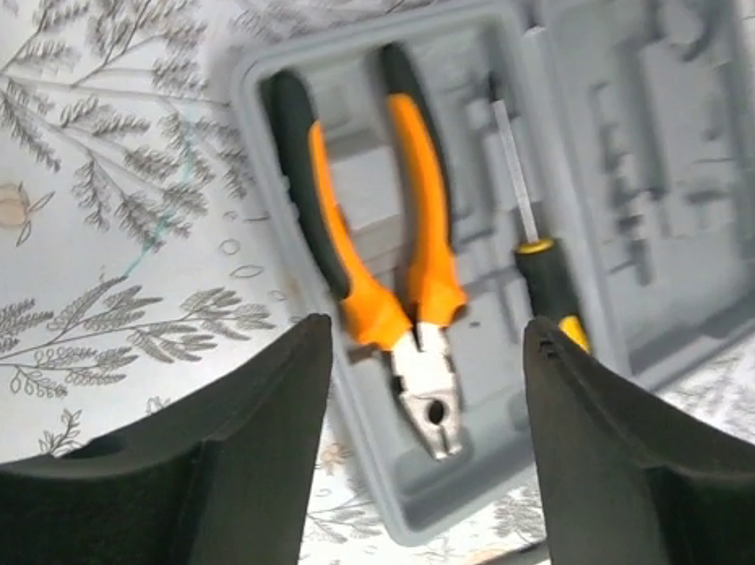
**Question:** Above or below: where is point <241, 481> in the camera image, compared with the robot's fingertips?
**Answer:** Point <241, 481> appears below the robot's fingertips in the camera image.

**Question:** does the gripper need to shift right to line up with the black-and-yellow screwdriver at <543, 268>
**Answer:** Yep.

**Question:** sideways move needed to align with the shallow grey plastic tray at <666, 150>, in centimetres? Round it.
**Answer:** Seen from the wrist camera, the shallow grey plastic tray at <666, 150> is offset from the fingertips by 11 centimetres right.

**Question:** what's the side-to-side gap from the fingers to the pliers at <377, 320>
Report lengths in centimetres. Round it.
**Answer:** The arm's lateral step to align the jaws with the pliers at <377, 320> is 2 centimetres left.

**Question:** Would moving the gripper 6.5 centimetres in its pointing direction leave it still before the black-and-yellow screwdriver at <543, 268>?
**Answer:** Yep.

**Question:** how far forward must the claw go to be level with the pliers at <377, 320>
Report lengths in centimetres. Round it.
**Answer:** The approach-axis offset between the TCP and the pliers at <377, 320> is 5 centimetres.

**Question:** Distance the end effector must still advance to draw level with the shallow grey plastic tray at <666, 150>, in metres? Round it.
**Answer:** Ignoring sideways offset, the shallow grey plastic tray at <666, 150> is ahead of the fingertips along the tool axis by 0.15 metres.

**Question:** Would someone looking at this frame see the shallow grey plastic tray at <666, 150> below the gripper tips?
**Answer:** Nope.

